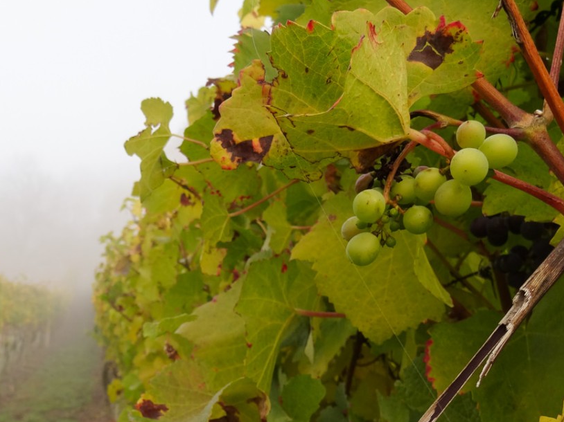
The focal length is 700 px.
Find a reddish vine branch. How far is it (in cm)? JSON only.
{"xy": [555, 99], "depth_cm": 29.3}
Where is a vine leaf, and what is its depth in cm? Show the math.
Location: (339, 88)
Opposite edges: (210, 149), (466, 32)
Span in the image = sqrt((466 - 210)^2 + (149 - 32)^2) = 281 px
Actual span: about 11.9 cm
Distance = focal length * actual span / span in the image = 700 * 11.9 / 281 = 29.6 cm
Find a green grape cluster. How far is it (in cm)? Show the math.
Location: (424, 192)
Opposite edges: (347, 244), (511, 138)
Span in the image = sqrt((511 - 347)^2 + (244 - 138)^2) = 195 px
Actual span: about 8.5 cm
Distance = focal length * actual span / span in the image = 700 * 8.5 / 195 = 30.5 cm
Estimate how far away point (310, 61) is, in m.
0.290
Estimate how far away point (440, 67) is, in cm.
32.4
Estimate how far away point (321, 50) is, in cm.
28.6
